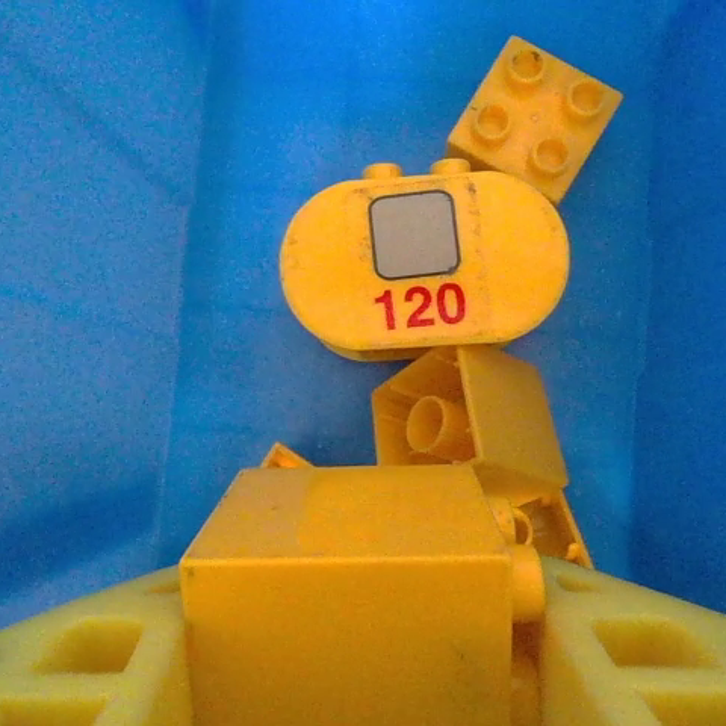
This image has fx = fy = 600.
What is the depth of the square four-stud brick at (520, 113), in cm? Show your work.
Actual size ≈ 3.1 cm
Edges: (478, 90), (590, 153)
Size in the image = √((590 − 478)² + (153 − 90)²) = 129 px
Distance = focal length × actual size ÷ size in the image = 600 × 3.1 ÷ 129 = 14.4 cm
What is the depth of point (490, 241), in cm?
12.8
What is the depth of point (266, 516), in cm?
7.9
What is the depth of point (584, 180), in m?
0.16
